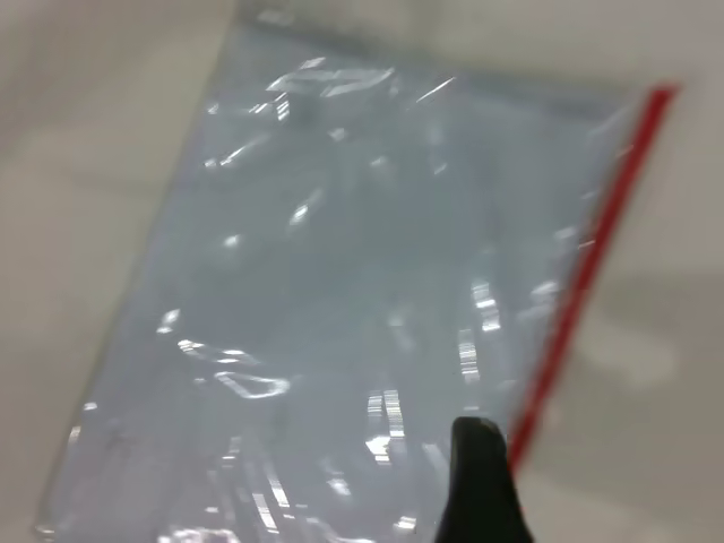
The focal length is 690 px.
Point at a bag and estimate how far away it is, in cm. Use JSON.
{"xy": [363, 294], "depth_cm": 34.8}
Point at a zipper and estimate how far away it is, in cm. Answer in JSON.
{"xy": [587, 259], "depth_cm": 31.7}
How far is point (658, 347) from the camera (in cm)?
30.7
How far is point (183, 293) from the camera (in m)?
0.380
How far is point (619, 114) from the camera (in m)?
0.315
